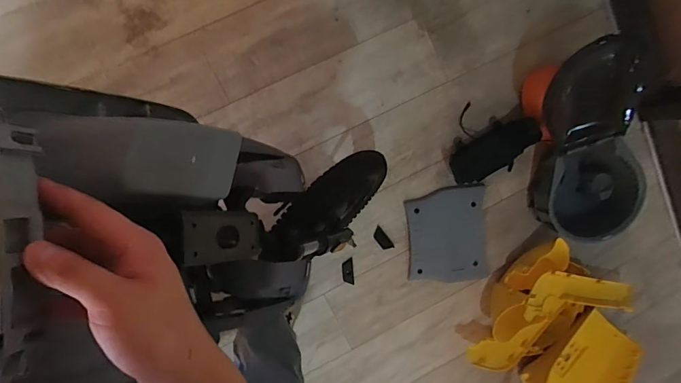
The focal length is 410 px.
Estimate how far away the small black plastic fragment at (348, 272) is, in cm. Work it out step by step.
Opposite edges: (349, 257), (352, 285)
Real size ~ 8.4 cm
Apparent size = sqrt((352 - 349)**2 + (285 - 257)**2) = 28 px
Depth = focal length * real size / apparent size = 410 * 8.4 / 28 = 123.0 cm
